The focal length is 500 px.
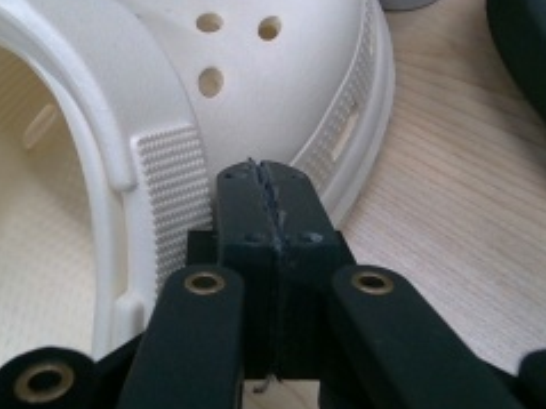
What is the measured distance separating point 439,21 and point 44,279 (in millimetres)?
176

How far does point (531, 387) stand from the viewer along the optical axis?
60mm

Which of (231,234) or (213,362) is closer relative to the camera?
(213,362)

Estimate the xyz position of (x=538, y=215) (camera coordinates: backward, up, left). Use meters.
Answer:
(-0.162, -0.003, -0.081)

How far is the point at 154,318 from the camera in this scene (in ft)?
0.21

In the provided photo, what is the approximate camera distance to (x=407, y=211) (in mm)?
168

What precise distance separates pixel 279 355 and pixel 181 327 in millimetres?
25

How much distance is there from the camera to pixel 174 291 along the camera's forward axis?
2.76 inches

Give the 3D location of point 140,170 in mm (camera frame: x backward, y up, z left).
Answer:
(-82, 6, 23)

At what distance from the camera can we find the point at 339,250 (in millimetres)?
81

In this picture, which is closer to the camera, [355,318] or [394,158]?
[355,318]

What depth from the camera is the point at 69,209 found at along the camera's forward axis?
0.576ft

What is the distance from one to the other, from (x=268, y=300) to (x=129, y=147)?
34mm

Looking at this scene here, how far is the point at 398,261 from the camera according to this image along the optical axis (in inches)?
6.35

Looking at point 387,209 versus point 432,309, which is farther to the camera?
point 387,209

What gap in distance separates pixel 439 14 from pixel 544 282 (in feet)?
0.35

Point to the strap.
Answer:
[177, 188]

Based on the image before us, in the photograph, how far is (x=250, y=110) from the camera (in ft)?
0.40
